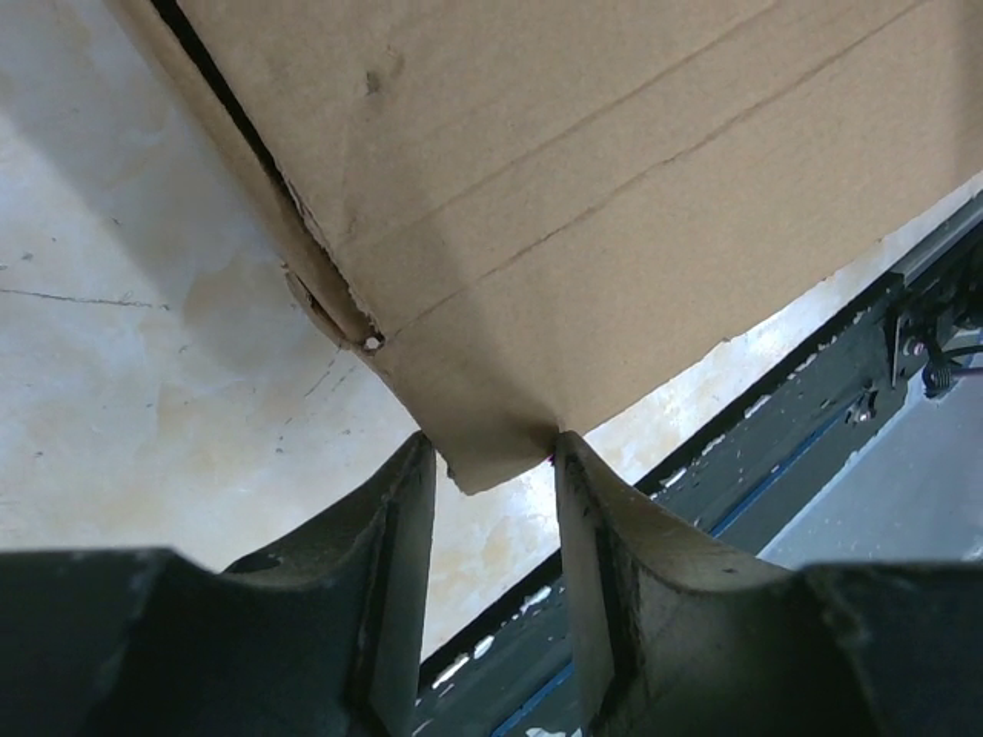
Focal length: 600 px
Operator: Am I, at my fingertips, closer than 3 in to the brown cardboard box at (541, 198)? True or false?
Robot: True
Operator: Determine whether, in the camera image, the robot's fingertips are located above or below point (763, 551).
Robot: Above
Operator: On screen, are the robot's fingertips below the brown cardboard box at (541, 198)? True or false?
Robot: True
